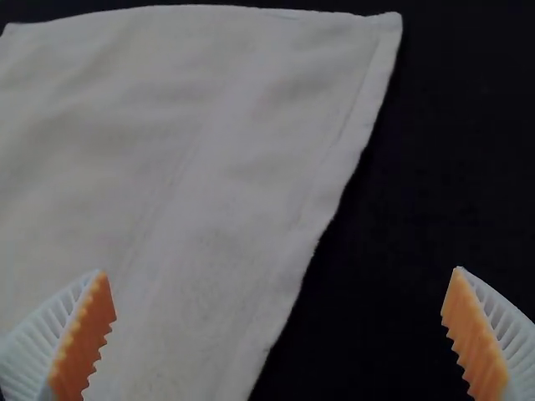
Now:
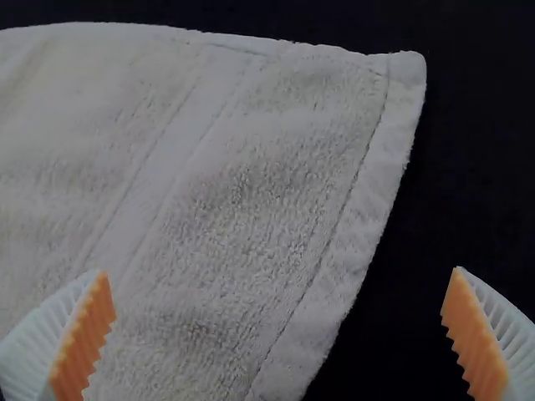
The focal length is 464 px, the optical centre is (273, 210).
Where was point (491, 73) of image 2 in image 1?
[450, 30]
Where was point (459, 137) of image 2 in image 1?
[427, 68]
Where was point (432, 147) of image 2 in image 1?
[410, 74]
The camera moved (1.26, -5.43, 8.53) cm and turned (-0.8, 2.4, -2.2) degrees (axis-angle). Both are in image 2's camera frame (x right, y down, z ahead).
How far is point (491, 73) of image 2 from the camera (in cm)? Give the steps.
Same point in image 1: (450, 30)
Lens distortion: too large to triangulate
Depth ≈ 16.5 cm
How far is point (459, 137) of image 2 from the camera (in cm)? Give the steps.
Same point in image 1: (427, 68)
Lens distortion: too large to triangulate
Depth ≈ 15.4 cm
